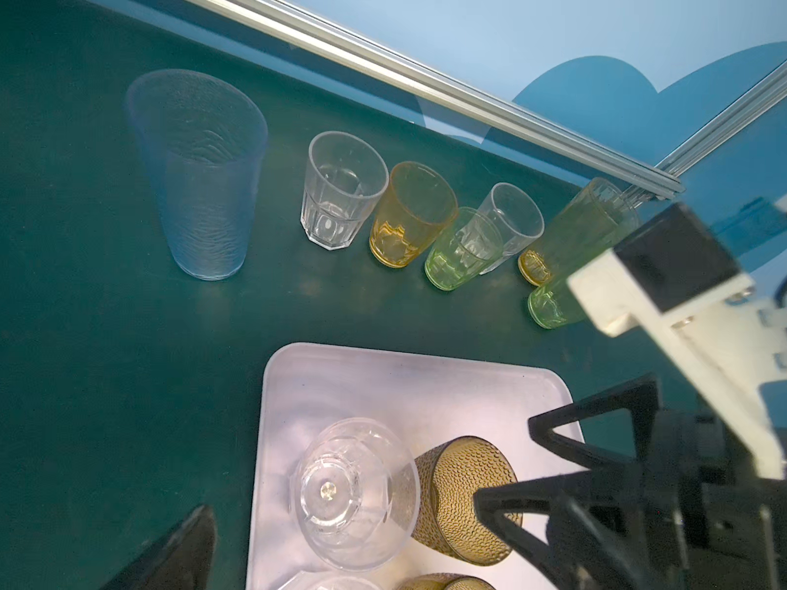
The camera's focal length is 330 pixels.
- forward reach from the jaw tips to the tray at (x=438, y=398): 22.2 cm.
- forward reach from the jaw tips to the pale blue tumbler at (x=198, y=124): 22.1 cm.
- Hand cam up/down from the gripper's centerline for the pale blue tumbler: Up.
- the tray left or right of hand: Right.
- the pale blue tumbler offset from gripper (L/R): Left: 13.2 cm.
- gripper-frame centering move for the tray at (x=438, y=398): Right: 6.4 cm; down: 14.0 cm.
